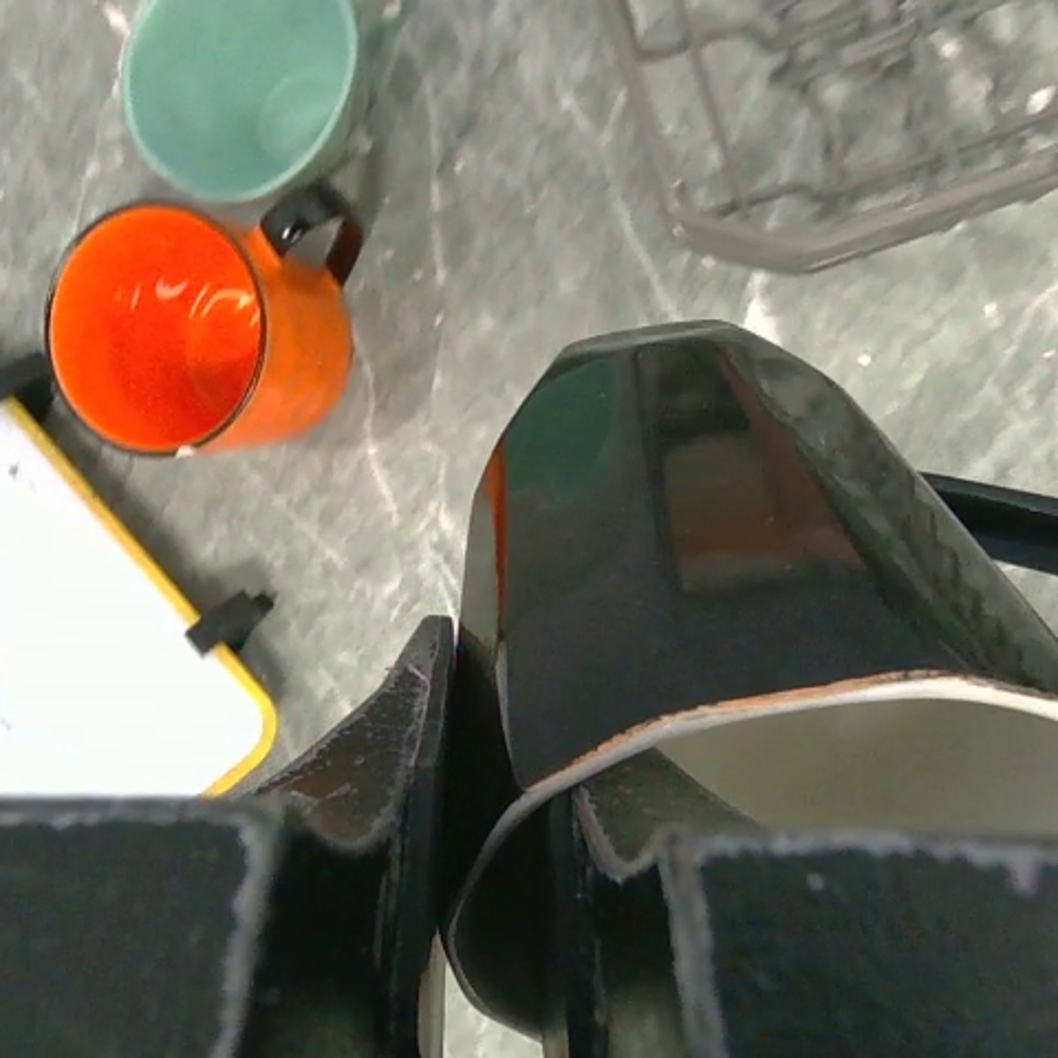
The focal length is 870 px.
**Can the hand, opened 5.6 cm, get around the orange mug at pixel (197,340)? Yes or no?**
no

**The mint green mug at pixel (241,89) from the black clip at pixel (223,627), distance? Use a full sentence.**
Taking depth into account, the mint green mug at pixel (241,89) and the black clip at pixel (223,627) are 22.3 cm apart.

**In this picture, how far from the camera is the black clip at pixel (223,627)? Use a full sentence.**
From the lens, the black clip at pixel (223,627) is about 36.8 cm away.

